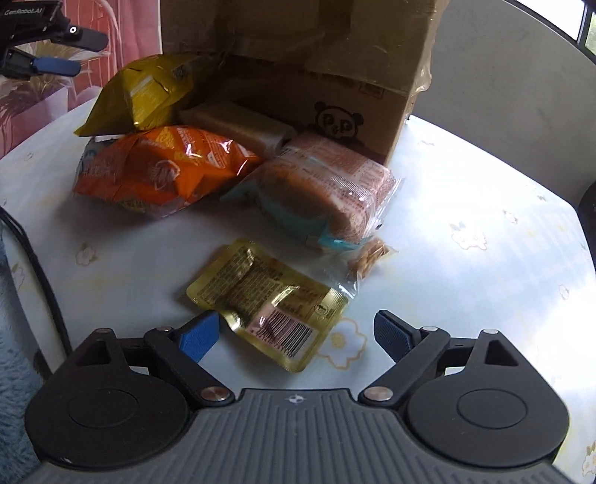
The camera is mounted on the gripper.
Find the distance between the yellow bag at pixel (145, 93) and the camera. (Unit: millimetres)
175 mm
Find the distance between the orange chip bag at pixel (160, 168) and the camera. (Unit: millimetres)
147 mm
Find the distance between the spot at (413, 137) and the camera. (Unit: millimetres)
342 mm
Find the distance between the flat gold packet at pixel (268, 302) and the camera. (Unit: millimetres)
158 mm
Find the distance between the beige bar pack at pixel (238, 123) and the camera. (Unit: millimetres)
230 mm
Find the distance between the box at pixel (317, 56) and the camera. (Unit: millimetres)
187 mm
